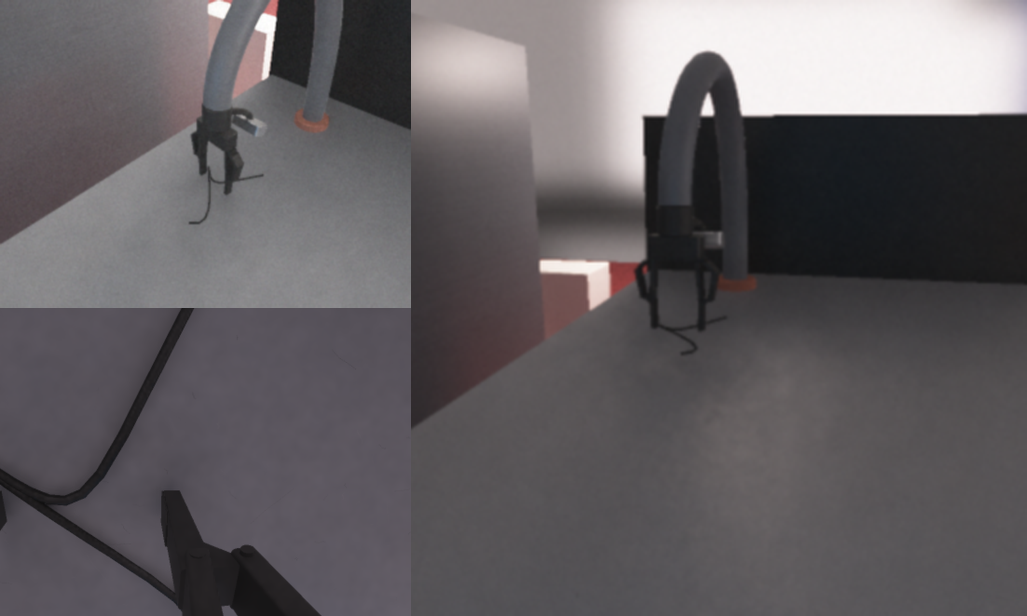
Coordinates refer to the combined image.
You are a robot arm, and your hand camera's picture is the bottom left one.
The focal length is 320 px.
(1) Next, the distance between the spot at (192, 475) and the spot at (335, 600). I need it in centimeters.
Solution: Just about 15.4 cm.
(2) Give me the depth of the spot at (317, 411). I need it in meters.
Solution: It's 0.147 m away.
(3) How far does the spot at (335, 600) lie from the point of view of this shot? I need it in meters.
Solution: Estimated at 0.205 m.
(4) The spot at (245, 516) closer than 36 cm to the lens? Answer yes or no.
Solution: Yes
